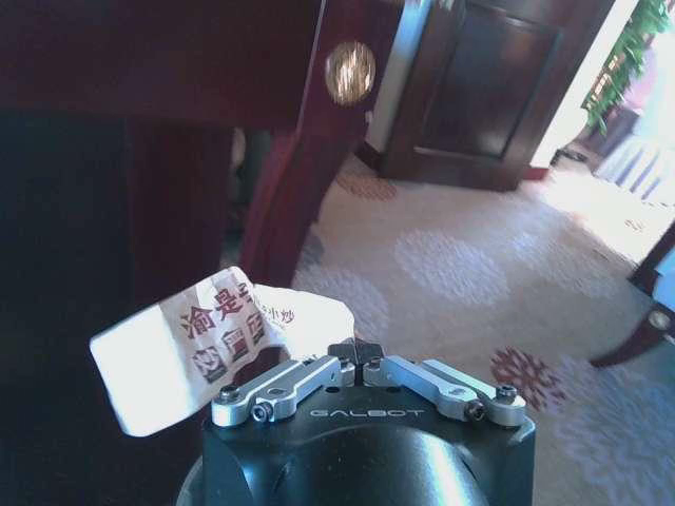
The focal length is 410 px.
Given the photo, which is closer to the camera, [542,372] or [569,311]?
[542,372]

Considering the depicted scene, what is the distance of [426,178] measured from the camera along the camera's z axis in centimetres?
211.3

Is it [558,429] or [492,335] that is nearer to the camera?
[558,429]

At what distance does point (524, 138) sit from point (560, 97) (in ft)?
0.805

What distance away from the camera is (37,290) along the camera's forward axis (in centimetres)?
74.6

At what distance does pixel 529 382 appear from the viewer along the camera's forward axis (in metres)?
1.135

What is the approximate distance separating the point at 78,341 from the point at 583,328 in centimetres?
149.3

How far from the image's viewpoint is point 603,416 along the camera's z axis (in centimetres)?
109.5

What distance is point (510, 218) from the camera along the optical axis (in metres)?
2.037

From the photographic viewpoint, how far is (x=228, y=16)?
267mm

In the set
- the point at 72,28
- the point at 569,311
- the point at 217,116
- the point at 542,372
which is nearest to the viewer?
the point at 72,28

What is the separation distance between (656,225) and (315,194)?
9.443 ft

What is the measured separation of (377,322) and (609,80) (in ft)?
8.710

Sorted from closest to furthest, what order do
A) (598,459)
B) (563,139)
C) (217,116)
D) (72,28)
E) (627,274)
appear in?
(72,28) → (217,116) → (598,459) → (627,274) → (563,139)

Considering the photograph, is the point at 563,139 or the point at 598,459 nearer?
the point at 598,459

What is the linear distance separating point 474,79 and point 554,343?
3.986 feet

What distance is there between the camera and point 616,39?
247.7 centimetres

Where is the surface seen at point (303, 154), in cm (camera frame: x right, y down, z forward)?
(-2.6, -9.0, 36.7)

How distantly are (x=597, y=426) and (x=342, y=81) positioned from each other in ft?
3.811

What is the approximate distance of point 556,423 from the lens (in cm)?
103.9

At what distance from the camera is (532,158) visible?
222.7cm

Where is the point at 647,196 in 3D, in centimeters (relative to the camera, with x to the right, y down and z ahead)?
(219.7, -41.4, 286.5)

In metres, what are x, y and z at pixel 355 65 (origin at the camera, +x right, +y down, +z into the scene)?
(0.018, -0.150, 0.324)
